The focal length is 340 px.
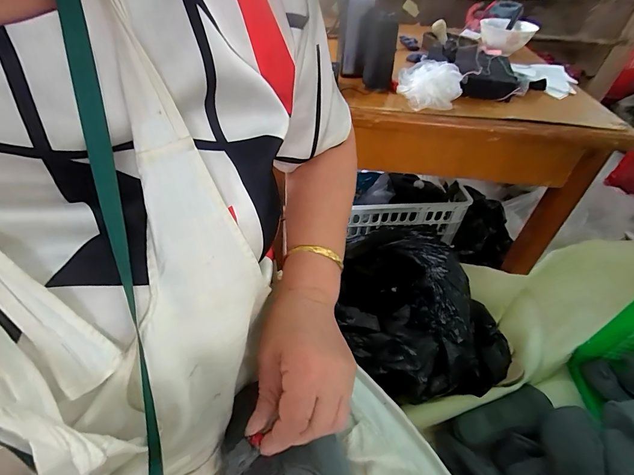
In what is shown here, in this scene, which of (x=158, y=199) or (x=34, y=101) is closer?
(x=34, y=101)

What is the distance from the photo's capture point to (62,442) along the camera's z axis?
0.488 ft

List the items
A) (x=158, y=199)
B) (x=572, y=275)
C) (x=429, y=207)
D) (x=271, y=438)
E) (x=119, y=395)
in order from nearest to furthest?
(x=158, y=199) → (x=119, y=395) → (x=271, y=438) → (x=429, y=207) → (x=572, y=275)

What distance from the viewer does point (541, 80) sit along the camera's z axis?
640mm

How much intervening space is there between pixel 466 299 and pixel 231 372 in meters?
0.504

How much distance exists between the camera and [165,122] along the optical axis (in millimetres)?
162

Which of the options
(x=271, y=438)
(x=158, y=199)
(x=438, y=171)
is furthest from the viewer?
(x=438, y=171)

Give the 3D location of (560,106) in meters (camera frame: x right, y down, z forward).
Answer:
(0.453, -0.244, 0.632)

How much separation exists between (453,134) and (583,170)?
0.272 m

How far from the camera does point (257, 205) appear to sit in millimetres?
220

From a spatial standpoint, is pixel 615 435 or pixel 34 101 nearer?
pixel 34 101

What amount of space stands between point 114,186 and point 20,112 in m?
0.041

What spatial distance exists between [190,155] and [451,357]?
1.936 ft

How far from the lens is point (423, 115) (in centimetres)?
53.8

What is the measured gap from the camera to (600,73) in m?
1.091

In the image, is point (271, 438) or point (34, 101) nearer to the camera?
point (34, 101)

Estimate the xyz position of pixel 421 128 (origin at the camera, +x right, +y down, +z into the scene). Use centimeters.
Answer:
(17.6, -18.3, 57.1)

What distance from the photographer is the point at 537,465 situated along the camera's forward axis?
0.623m

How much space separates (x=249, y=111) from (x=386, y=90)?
45.0cm

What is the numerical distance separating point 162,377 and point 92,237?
10.0 centimetres

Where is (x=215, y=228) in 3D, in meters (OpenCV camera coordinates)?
(-0.060, -0.005, 0.199)

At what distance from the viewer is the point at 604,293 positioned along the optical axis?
88.7 cm

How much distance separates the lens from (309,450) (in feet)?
0.905
